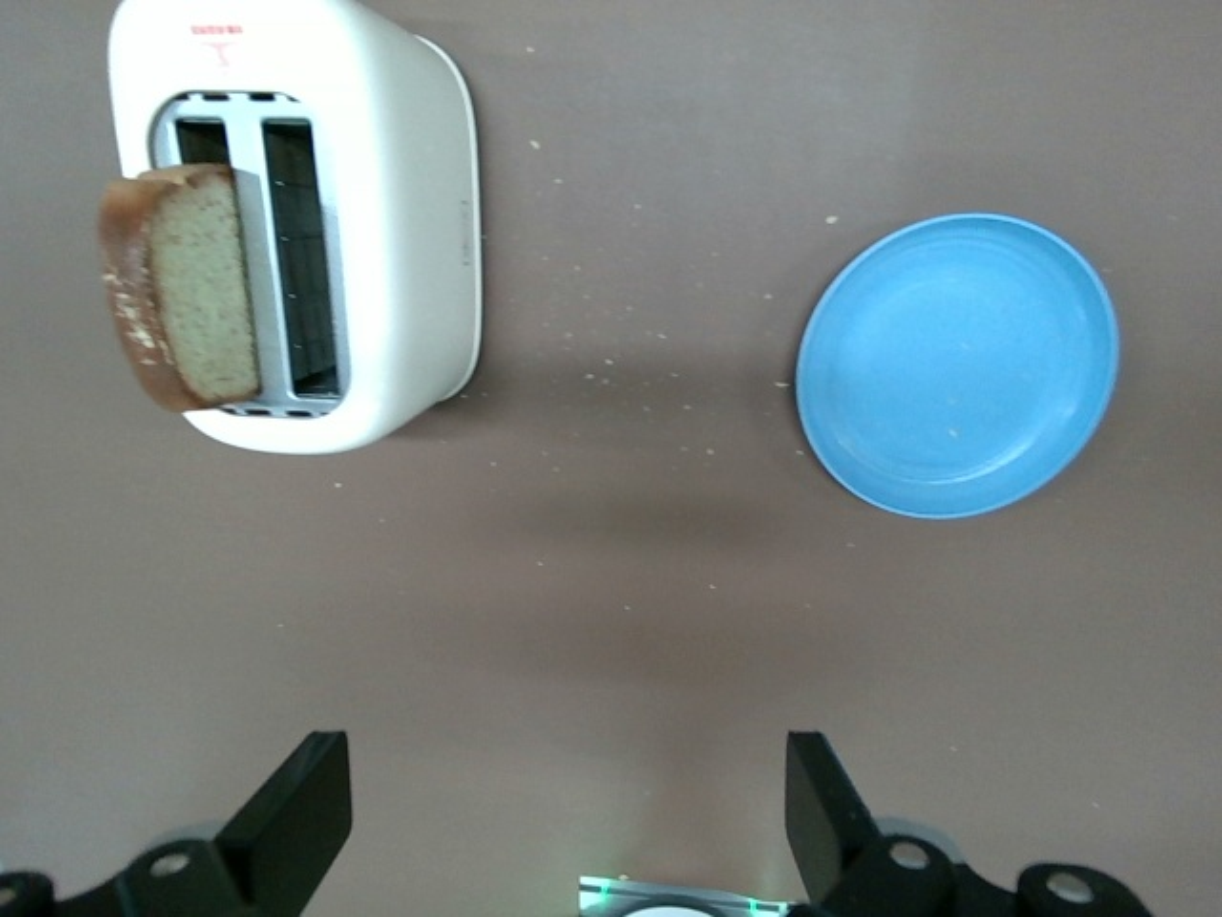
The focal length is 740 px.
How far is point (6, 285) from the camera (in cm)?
53.8
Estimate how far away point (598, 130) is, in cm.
46.9
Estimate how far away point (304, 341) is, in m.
0.382
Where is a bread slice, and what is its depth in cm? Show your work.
Pixel: (167, 220)
Endpoints: (161, 170), (192, 407)
Size in pixels = sqrt((192 - 161)^2 + (407 - 170)^2) = 239 px
Real size ≈ 9.9 cm
Distance from the camera = focal length * real size / size in pixels = 740 * 9.9 / 239 = 30.7 cm
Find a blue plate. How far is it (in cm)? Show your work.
Pixel: (961, 352)
Endpoints: (811, 439), (1104, 292)
Size in pixels = sqrt((1104 - 811)^2 + (439 - 292)^2) = 328 px
Real size ≈ 19.7 cm
Distance from the camera = focal length * real size / size in pixels = 740 * 19.7 / 328 = 44.4 cm
